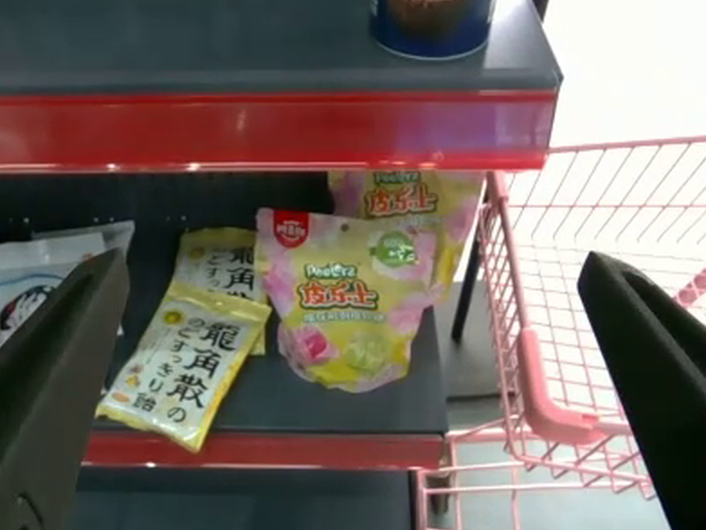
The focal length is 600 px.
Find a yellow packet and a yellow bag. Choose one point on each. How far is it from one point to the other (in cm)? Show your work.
Yellow packet: at (173, 381), depth ≈ 65.0 cm
Yellow bag: at (429, 199), depth ≈ 65.0 cm
Difference in the image plane ≈ 34.3 cm
Depth difference = 65.0 - 65.0 = 0.0 cm
Total distance = √(difference in the image plane² + depth difference²) = √(34.3² + 0.0²) = 34.3 cm
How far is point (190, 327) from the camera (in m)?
0.697
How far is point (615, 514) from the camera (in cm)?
104.1
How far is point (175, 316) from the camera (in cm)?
70.8
